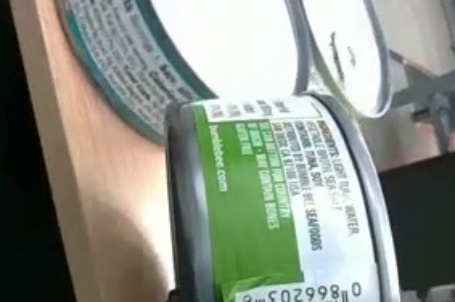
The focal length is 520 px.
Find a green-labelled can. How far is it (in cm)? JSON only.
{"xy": [285, 297], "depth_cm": 7.7}
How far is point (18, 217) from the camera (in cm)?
17.4
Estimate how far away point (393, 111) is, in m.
2.868
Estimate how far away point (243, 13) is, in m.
0.169
